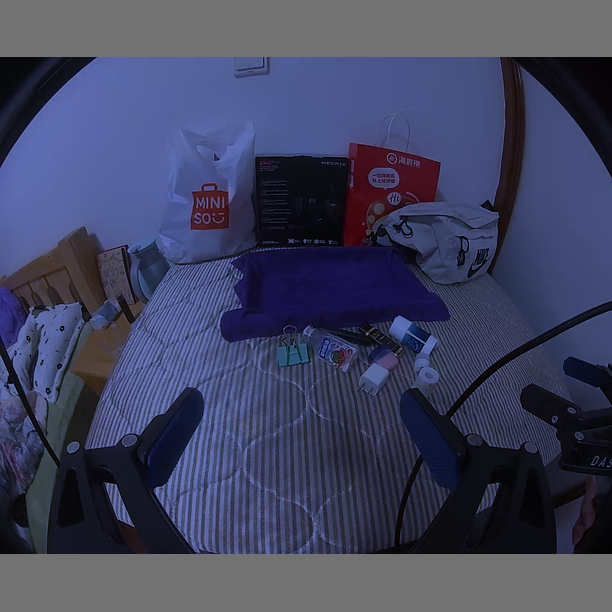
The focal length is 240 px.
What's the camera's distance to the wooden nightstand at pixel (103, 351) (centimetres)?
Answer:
51.1 cm, roughly.
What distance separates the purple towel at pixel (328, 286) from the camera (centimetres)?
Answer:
That's 44.7 cm.
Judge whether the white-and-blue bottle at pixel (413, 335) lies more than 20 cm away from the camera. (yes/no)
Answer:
Yes
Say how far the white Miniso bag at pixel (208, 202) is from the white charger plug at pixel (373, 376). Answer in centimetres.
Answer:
I get 44.4 cm.
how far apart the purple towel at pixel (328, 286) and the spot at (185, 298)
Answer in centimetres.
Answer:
I get 28.8 cm.
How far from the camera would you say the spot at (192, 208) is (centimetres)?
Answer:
The depth is 42.4 cm.
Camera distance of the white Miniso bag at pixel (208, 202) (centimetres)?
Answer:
The depth is 41.3 cm.
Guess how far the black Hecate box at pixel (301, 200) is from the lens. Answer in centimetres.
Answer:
Estimated at 48.9 cm.
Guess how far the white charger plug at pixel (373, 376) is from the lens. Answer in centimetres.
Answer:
Estimated at 27.8 cm.
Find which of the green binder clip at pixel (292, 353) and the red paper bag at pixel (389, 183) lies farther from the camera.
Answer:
The red paper bag is further.
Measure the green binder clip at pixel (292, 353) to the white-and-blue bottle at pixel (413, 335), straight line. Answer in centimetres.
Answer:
They're about 18.0 cm apart.
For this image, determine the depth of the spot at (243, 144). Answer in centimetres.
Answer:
Around 39.1 cm.
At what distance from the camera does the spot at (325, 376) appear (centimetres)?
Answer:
It's 30.7 cm away.
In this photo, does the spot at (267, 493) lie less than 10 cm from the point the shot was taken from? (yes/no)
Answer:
No
